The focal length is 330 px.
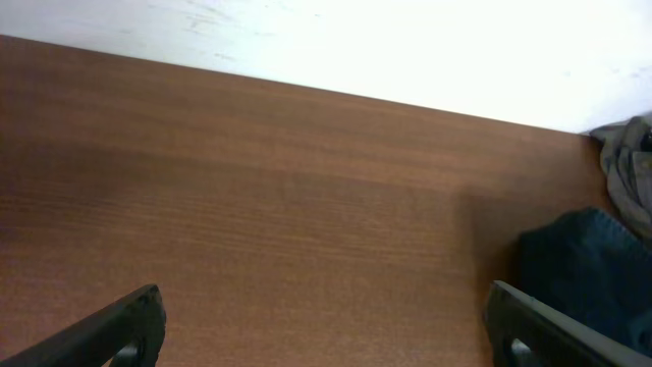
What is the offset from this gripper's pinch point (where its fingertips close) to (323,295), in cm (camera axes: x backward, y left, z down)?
(-23.3, 0.3, 7.6)

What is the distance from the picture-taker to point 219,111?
0.428 metres

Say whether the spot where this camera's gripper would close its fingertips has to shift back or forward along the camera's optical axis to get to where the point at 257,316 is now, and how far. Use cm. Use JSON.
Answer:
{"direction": "forward", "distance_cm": 21.1}

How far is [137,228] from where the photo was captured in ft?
1.073

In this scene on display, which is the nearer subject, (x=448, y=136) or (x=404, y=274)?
(x=404, y=274)

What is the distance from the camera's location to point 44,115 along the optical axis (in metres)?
0.375

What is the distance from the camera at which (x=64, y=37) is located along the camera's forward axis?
0.428 meters

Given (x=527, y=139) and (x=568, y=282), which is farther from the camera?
(x=527, y=139)

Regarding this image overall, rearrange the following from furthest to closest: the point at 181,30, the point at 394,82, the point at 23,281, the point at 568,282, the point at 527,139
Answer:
the point at 527,139 > the point at 394,82 > the point at 181,30 > the point at 568,282 > the point at 23,281

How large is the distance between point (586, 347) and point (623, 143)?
609 millimetres

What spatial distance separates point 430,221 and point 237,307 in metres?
0.238

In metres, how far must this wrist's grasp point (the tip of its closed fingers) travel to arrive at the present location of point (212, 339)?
0.241

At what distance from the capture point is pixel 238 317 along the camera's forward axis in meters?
0.302

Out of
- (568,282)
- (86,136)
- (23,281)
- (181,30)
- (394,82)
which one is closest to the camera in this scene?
(23,281)

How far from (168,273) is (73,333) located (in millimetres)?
270

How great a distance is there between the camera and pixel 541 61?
43.4 cm

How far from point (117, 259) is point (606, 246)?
501 millimetres

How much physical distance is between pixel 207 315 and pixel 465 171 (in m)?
0.362

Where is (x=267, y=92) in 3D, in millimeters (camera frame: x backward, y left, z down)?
(-462, 84, -128)

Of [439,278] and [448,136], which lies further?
[448,136]

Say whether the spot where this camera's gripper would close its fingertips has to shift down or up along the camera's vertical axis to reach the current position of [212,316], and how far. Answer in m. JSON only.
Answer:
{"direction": "down", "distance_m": 0.086}

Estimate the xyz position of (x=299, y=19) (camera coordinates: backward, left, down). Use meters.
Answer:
(-0.398, 0.034, -0.198)

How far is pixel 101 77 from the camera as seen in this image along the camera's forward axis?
42.0cm

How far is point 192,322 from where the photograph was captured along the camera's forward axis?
29.2 centimetres

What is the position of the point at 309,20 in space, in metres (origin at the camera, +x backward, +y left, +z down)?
(-0.399, 0.022, -0.197)

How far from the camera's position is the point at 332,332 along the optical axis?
0.311 metres

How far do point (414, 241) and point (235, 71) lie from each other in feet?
1.089
